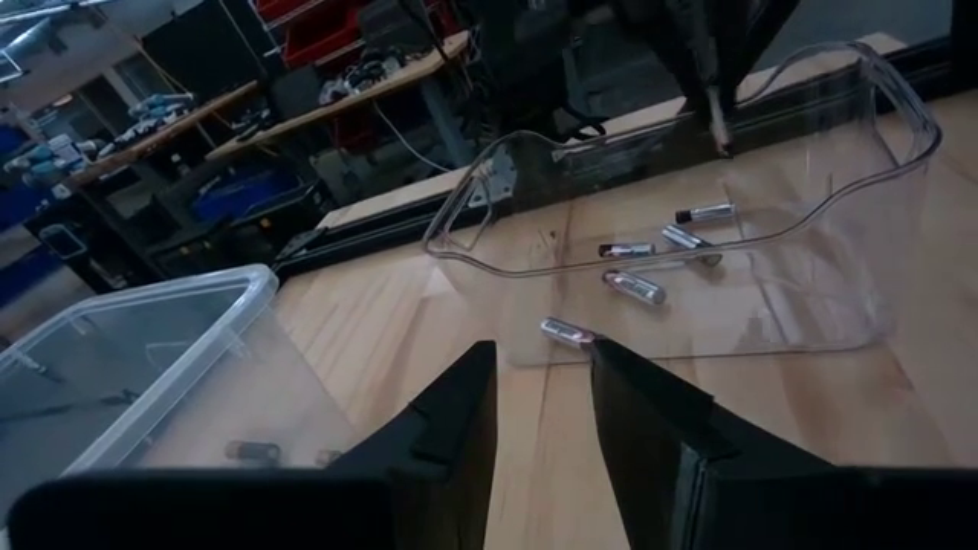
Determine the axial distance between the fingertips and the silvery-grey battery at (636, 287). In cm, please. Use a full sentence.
The approach depth from the fingertips to the silvery-grey battery at (636, 287) is about 24.0 centimetres.
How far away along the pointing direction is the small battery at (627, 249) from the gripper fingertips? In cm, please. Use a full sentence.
Only counting the approach direction, the small battery at (627, 249) is forward of the fingertip plane by 28.6 centimetres.
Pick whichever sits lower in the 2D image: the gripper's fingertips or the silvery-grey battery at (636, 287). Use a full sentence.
The gripper's fingertips are lower in the 2D image.
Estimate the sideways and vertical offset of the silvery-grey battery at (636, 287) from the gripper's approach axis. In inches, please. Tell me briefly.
Shift 3.7 inches to the right and 2.9 inches down.
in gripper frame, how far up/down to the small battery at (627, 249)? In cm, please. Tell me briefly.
It's 5.8 centimetres down in the gripper's frame.
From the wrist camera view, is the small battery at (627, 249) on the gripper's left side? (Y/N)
N
